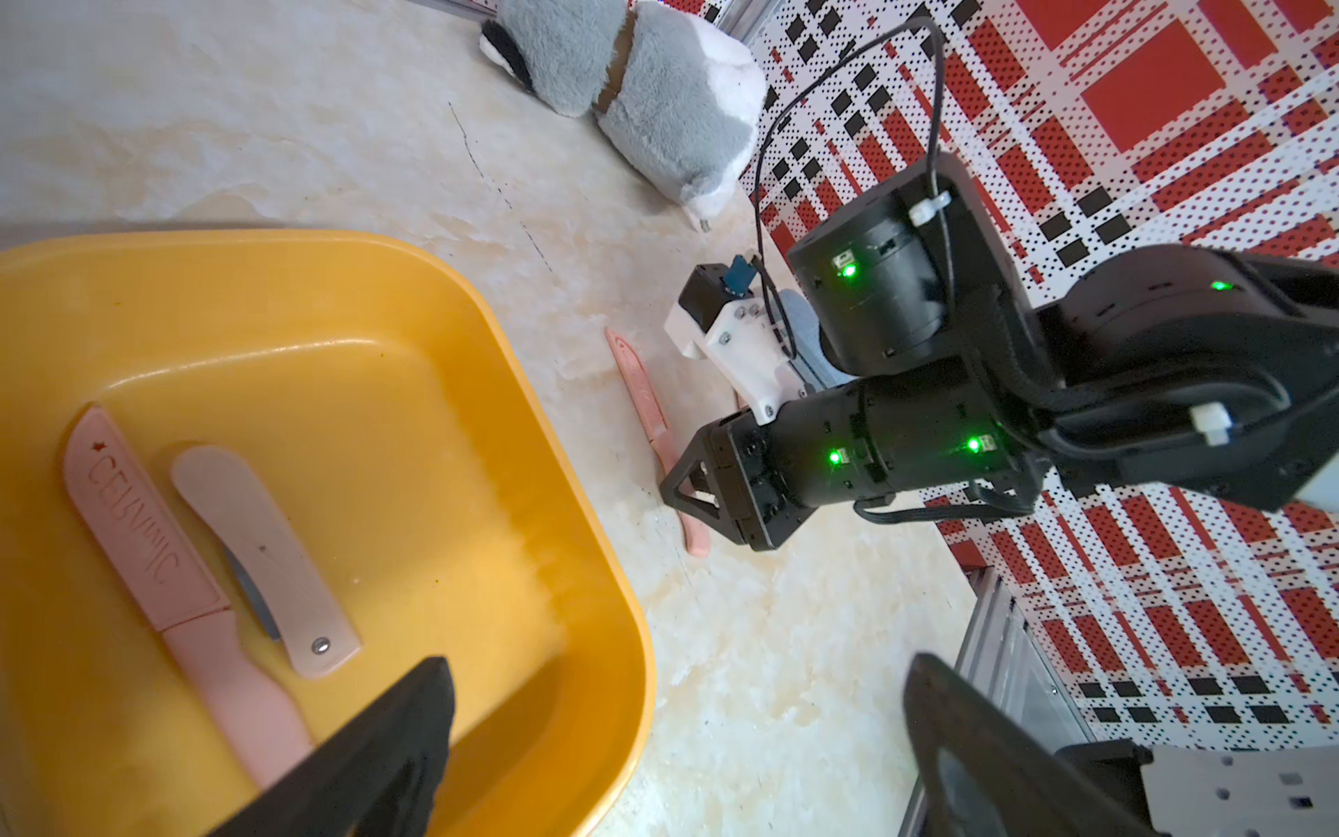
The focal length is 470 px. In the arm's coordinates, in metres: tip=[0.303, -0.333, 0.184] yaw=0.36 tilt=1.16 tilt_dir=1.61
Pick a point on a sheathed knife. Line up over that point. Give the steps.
Sheathed knife: at (146, 552)
Spot straight below the gripper: (452, 717)
Error right in the image ≈ -0.120 m
Error up in the image ≈ 0.045 m
Image right, in the arm's axes = (cos(yaw), sin(yaw)) = (cos(0.36), sin(0.36)) = (0.936, 0.352)
Image up, in the arm's axes = (-sin(yaw), cos(yaw)) = (-0.352, 0.936)
Move = error right × image right + error up × image up = -0.120 × (0.936, 0.352) + 0.045 × (-0.352, 0.936) = (-0.128, 0.000) m
Goal = tip + move = (0.303, -0.333) + (-0.128, 0.000) = (0.175, -0.333) m
Distance to move = √((-0.128)² + 0.000²) = 0.128 m
Lined up before moving (within 0.02 m)? 0.128 ≥ 0.02, so no
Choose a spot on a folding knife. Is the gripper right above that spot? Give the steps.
Folding knife: at (262, 559)
Spot straight below the gripper: (452, 717)
Error right in the image ≈ -0.087 m
Error up in the image ≈ 0.049 m
Image right, in the arm's axes = (cos(yaw), sin(yaw)) = (cos(0.36), sin(0.36)) = (0.936, 0.352)
Image up, in the arm's axes = (-sin(yaw), cos(yaw)) = (-0.352, 0.936)
Move = error right × image right + error up × image up = -0.087 × (0.936, 0.352) + 0.049 × (-0.352, 0.936) = (-0.099, 0.015) m
Goal = tip + move = (0.303, -0.333) + (-0.099, 0.015) = (0.204, -0.318) m
Distance to move = √((-0.099)² + 0.015²) = 0.100 m
Lined up (within 0.02 m)? 0.100 ≥ 0.02, so no
